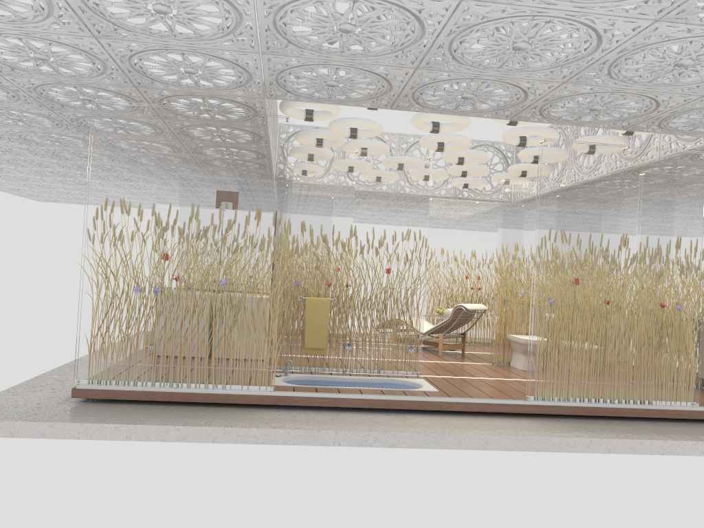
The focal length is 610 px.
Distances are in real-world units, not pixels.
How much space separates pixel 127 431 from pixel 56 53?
3.11 metres

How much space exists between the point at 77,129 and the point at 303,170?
3.12 m

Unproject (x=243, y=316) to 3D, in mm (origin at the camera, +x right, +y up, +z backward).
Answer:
(-1019, -492, -5701)

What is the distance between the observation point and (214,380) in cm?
567

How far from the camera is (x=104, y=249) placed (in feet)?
18.3

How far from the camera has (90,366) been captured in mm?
5544

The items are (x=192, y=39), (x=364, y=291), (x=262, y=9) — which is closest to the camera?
(x=262, y=9)

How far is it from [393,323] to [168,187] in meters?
2.99

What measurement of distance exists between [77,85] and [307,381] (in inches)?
148

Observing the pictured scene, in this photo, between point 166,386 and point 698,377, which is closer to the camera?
point 166,386

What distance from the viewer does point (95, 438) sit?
4896 millimetres

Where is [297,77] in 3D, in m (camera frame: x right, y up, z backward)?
(-0.53, 1.80, -5.89)

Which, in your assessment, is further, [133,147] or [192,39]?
[133,147]

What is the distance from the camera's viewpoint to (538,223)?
603 centimetres

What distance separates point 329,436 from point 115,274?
244cm

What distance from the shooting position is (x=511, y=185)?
8594mm

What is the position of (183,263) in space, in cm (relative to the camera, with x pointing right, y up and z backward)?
(-156, 0, -564)

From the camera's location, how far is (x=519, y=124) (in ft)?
23.2

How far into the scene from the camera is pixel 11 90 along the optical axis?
20.0ft

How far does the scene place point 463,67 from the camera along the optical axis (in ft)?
15.6

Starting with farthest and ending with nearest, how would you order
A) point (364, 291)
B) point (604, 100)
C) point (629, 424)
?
point (364, 291) > point (629, 424) > point (604, 100)

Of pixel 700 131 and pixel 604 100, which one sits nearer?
pixel 604 100

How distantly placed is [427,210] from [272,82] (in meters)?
2.61
